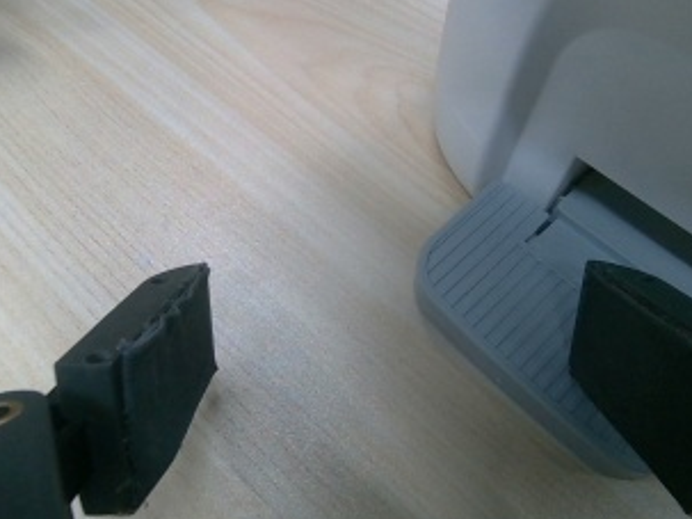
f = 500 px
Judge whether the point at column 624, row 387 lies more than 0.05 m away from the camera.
Yep

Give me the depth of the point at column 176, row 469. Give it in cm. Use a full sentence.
From the viewpoint of this photo, the point at column 176, row 469 is 10.1 cm away.

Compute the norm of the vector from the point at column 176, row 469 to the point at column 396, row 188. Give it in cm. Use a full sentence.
As the crow flies, the point at column 176, row 469 to the point at column 396, row 188 is 9.2 cm.

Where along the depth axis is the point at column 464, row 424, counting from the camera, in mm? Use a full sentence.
Relative to the camera, the point at column 464, row 424 sits at a depth of 110 mm.

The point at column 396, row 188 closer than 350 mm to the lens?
Yep

